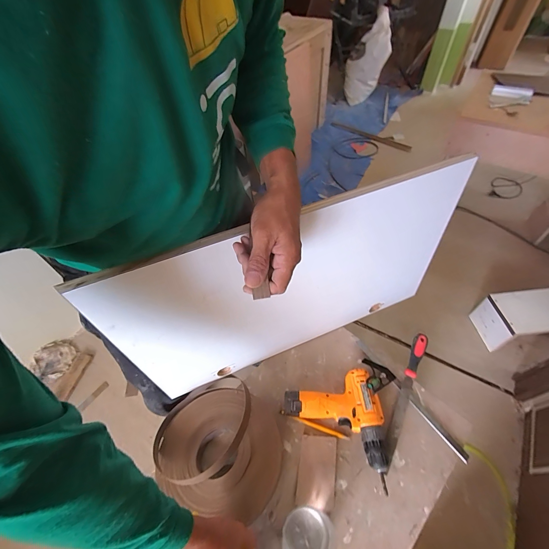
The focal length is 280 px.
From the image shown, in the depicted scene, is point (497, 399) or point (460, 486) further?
point (497, 399)

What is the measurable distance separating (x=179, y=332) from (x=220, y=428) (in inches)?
9.57

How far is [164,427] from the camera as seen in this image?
612mm

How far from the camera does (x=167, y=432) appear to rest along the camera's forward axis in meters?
0.60

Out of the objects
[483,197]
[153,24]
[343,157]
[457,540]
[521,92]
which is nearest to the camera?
[153,24]

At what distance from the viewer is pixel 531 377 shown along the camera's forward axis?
101.6 centimetres

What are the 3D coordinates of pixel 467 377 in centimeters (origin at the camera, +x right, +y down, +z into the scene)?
(76.7, 40.8, 113.1)

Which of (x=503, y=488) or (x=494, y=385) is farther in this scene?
(x=494, y=385)

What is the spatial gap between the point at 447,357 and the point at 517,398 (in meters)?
0.25

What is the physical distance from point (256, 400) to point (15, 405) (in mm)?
455

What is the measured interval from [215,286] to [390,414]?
46.0 cm

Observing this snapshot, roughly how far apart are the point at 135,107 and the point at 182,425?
59.9cm

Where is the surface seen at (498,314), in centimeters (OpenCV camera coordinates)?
(87.3, 15.4, 110.7)

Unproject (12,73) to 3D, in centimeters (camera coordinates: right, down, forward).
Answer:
(-13.9, -10.6, 15.0)

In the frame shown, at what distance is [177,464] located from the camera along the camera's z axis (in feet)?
1.81

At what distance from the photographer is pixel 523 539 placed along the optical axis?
32.49 inches

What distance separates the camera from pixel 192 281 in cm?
44.2

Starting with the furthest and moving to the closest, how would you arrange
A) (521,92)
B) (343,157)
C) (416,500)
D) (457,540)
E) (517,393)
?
(343,157) → (521,92) → (517,393) → (457,540) → (416,500)

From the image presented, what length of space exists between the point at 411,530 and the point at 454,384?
801 millimetres

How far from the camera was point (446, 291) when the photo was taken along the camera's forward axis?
146.1cm

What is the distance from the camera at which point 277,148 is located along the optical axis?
384 millimetres

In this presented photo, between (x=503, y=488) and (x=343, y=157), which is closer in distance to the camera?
(x=503, y=488)

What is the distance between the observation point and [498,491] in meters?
0.89
